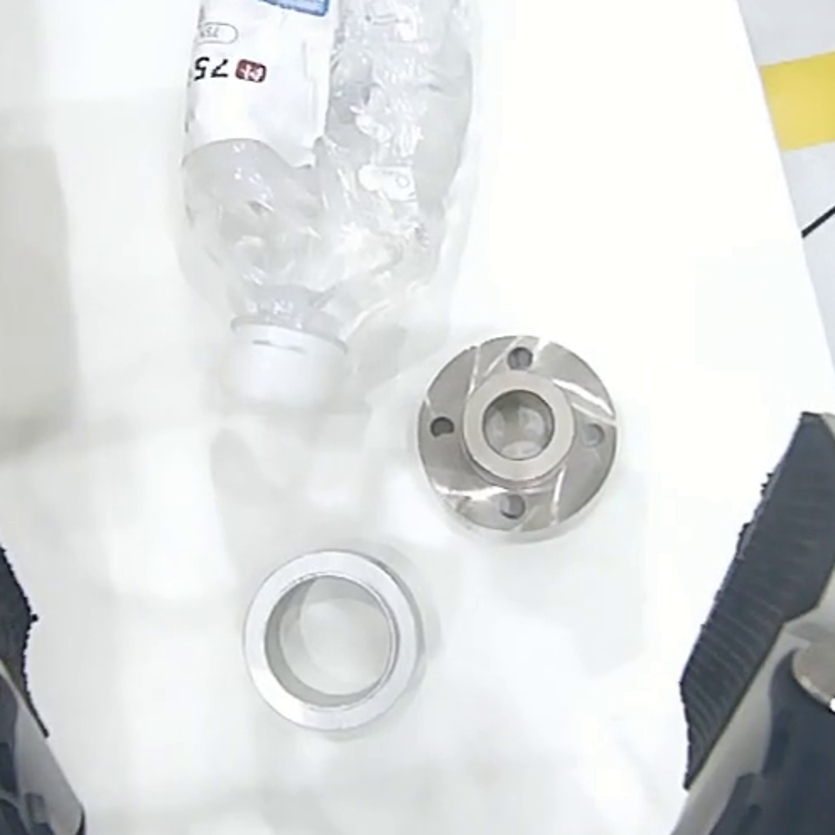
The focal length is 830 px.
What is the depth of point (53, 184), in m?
0.269
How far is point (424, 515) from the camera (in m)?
0.243
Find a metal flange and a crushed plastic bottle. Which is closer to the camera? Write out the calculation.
Metal flange: pixel (520, 434), depth ~ 24.0 cm
Crushed plastic bottle: pixel (336, 59), depth ~ 21.5 cm
Compare the depths: 21.5 < 24.0
Closer to the camera: crushed plastic bottle
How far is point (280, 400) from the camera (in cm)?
21.6
